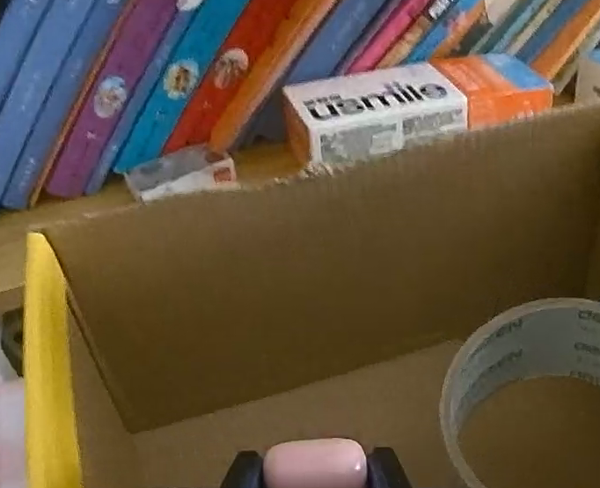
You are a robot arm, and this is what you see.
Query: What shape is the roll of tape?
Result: The roll of tape is a round ring with an open middle.
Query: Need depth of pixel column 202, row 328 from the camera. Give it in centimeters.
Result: 25.6 cm
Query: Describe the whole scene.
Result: An open cardboard box fills the lower part of the view, with a roll of tape inside it and a rounded object between two dark gripper fingers at the bottom edge. Behind the box is a shelf with a row of leaning, colourful books, and a small printed carton and a clear package lie in front of them.
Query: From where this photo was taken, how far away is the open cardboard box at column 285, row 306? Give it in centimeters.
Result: 26.2 cm
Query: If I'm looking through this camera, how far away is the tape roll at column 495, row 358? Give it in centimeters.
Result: 21.6 cm
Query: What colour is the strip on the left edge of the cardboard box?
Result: The strip on the left edge of the box is yellow.
